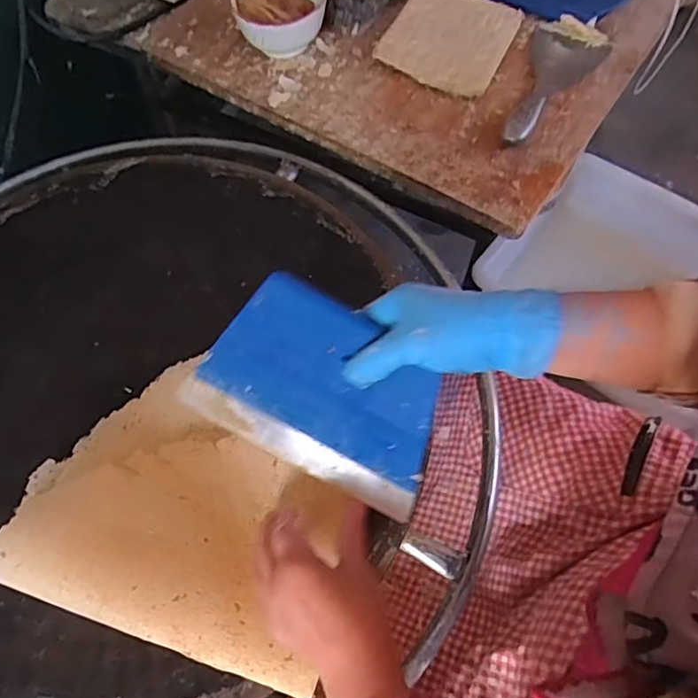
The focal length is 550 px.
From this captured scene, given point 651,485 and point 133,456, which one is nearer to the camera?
point 133,456

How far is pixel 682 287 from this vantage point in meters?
0.377

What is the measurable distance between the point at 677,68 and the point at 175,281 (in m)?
1.547

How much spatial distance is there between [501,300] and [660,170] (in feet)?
3.943

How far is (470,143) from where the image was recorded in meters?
0.677

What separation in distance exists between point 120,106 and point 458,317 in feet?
3.585

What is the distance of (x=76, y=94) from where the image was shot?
113.0 centimetres

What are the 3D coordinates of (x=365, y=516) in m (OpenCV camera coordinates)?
(0.012, 0.125, 0.403)

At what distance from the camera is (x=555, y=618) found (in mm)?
418

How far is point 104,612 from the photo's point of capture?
1.294 ft

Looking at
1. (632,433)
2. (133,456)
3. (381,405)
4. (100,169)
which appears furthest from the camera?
(100,169)

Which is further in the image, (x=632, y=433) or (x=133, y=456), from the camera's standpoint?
(x=632, y=433)

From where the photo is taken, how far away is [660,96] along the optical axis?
151.3 cm

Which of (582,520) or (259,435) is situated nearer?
(259,435)

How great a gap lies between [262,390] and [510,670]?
0.313m

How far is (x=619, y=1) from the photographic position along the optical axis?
78.5 cm

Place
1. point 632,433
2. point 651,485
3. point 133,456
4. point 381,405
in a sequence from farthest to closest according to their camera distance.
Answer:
1. point 632,433
2. point 651,485
3. point 133,456
4. point 381,405

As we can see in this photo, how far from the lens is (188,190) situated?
0.632 meters

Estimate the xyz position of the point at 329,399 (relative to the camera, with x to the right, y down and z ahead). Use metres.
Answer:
(-0.015, 0.038, 0.409)

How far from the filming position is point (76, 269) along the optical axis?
58.8 centimetres

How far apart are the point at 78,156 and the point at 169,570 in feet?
1.826

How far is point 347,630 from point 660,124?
1550mm

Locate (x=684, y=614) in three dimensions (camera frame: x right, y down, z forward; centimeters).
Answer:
(12.5, 10.0, 20.8)
